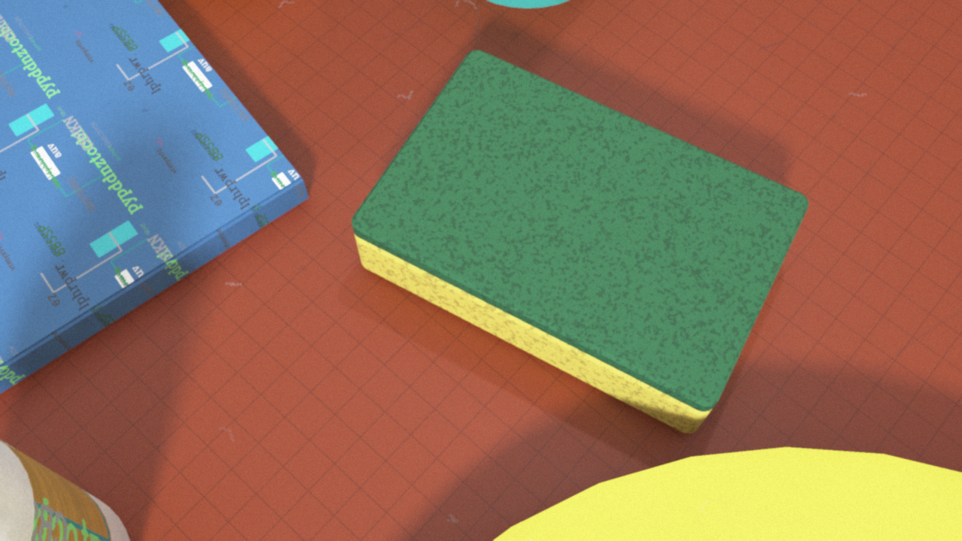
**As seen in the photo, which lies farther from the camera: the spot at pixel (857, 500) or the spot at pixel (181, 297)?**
the spot at pixel (181, 297)

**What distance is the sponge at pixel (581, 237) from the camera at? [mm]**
244 millimeters

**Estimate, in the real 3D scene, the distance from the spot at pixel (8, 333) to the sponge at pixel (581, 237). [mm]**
152 millimeters

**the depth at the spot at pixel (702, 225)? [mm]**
246 millimeters

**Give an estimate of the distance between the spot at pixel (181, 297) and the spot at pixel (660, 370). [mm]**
134 millimeters

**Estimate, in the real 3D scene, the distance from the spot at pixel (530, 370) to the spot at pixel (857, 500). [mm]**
87 millimeters

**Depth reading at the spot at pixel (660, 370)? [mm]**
228 millimeters

